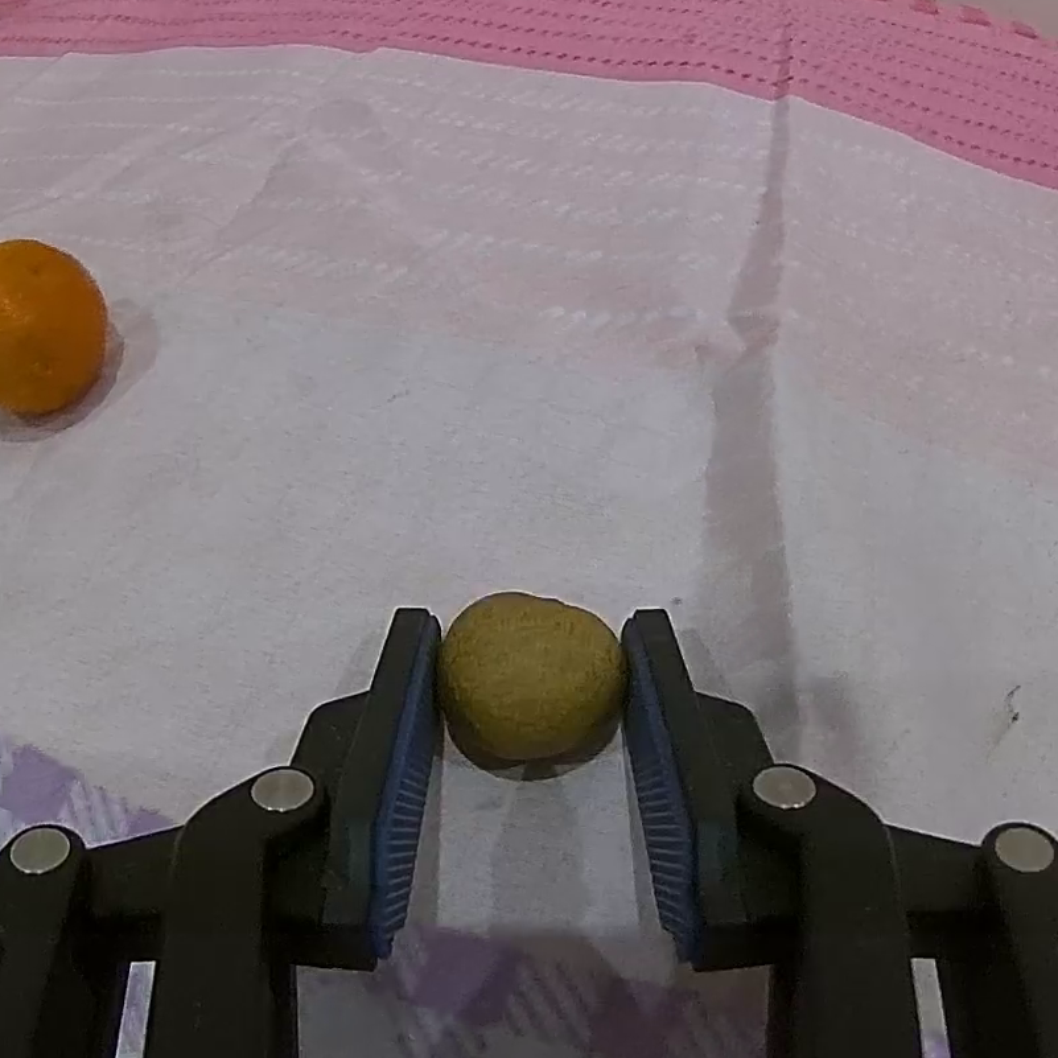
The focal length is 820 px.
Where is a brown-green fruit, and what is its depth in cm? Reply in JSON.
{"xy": [529, 670], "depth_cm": 10.6}
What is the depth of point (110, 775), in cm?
11.1
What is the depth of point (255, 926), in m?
0.058
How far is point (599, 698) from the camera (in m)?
0.107
